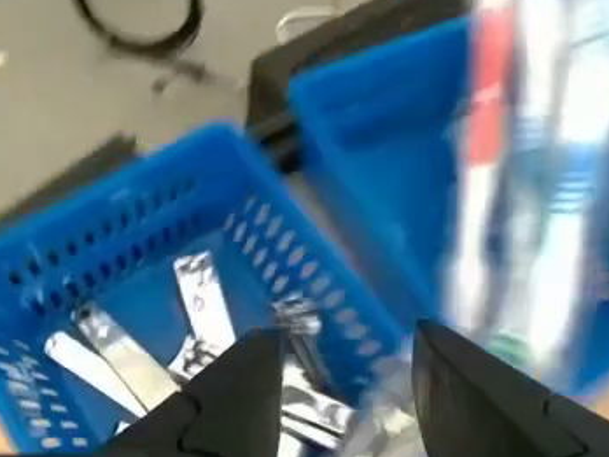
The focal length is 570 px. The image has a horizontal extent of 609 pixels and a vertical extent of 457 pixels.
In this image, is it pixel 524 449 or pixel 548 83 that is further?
pixel 548 83

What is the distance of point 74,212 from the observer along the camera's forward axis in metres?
0.187

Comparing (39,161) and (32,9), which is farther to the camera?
(32,9)

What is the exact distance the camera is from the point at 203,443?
6.0cm

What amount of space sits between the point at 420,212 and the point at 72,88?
1161mm

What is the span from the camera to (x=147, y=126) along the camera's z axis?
48.40 inches

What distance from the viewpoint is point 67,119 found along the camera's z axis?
120.1 centimetres

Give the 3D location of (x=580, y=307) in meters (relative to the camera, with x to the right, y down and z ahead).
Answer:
(0.101, 0.029, 0.208)

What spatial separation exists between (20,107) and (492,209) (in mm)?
1206

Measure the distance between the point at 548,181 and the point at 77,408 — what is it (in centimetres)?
19.8

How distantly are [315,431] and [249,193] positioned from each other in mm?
89

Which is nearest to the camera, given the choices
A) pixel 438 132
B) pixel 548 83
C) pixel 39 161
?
pixel 548 83

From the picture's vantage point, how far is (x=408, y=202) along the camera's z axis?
0.271 m

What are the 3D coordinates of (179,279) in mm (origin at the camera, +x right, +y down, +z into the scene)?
(-51, 21, 231)

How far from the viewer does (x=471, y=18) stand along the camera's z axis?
252mm

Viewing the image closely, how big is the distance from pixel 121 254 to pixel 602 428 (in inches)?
7.47

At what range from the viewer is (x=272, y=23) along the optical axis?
1.381 m

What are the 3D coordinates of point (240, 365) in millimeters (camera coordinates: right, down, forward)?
(-9, 20, 82)

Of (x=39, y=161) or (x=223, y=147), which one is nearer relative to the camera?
(x=223, y=147)

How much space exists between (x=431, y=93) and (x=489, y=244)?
8.5 centimetres

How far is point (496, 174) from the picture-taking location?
0.239 metres

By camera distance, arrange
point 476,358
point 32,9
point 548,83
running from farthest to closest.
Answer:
point 32,9, point 548,83, point 476,358

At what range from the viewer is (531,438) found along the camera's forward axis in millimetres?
63
